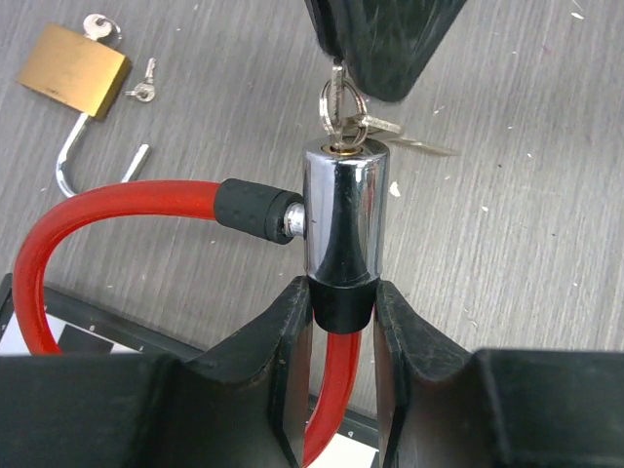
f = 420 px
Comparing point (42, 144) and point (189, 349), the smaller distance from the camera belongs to point (189, 349).
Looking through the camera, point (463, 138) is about 29 cm away.
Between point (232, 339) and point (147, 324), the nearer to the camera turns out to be point (232, 339).
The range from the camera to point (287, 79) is 31 cm.
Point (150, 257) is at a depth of 30 cm.
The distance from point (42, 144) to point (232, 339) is 31 cm.
